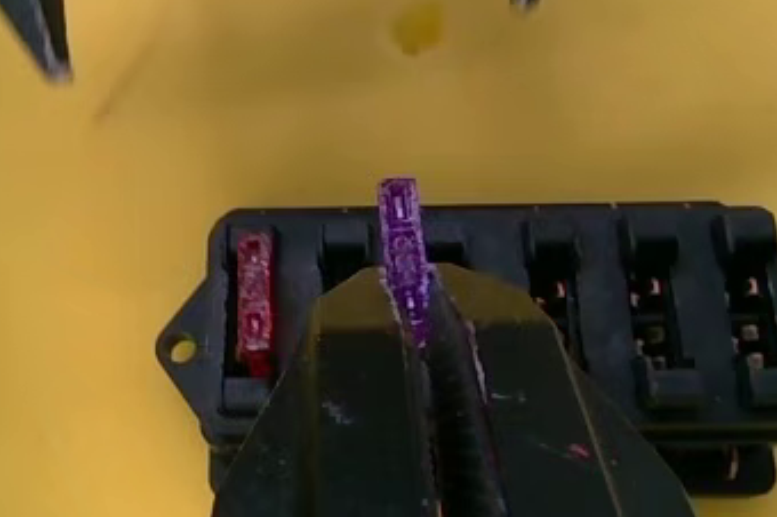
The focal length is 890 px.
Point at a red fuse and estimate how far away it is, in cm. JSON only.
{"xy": [254, 248], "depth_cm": 13.9}
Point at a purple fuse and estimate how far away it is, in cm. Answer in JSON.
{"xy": [403, 236], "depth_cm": 9.9}
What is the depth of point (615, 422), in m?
0.069
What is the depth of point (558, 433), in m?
0.067
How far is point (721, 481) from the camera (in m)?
0.140
